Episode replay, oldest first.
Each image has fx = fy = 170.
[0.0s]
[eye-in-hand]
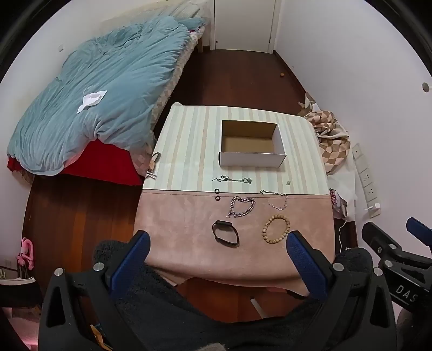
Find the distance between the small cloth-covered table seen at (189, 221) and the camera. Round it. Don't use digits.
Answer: Sixteen inches.
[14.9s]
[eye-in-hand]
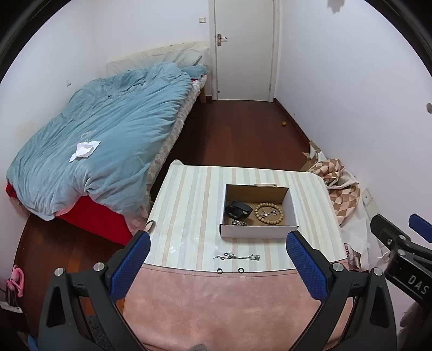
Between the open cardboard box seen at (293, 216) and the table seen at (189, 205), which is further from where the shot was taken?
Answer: The table.
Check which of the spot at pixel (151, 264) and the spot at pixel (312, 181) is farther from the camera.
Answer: The spot at pixel (312, 181).
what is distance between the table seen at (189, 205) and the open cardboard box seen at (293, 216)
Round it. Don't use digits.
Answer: Eleven inches.
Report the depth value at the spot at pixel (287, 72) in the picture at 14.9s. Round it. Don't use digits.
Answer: Sixty-two inches.
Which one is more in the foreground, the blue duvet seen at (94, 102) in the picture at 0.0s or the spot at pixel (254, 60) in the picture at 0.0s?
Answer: The blue duvet seen at (94, 102) in the picture at 0.0s.
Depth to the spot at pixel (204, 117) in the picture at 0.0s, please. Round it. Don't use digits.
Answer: Twenty-two inches.
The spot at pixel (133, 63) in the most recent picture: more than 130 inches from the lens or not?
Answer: No.
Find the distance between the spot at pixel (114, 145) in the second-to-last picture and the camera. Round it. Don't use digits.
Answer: Twenty inches.
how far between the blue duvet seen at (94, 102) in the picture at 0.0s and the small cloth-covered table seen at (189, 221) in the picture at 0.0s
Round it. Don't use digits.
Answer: Twenty inches.
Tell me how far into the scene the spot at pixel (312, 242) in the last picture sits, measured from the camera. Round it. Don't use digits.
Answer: Fifteen inches.
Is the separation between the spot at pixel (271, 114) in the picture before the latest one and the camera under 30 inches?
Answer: Yes.
